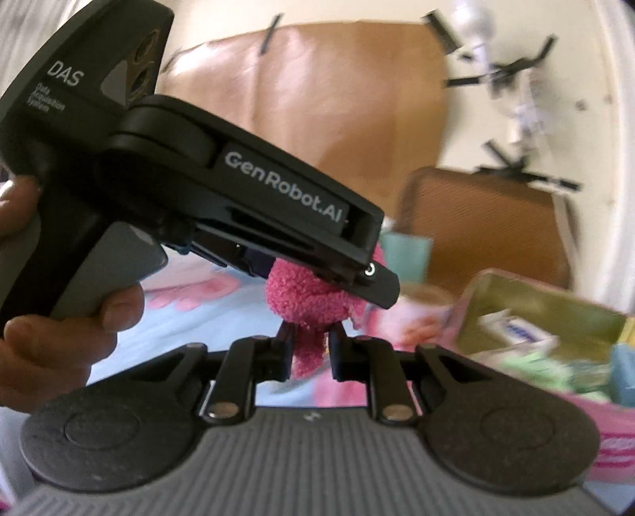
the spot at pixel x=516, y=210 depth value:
38.8 cm
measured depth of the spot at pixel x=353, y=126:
48.6 cm
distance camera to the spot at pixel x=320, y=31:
46.1 cm
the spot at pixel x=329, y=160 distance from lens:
52.0 cm
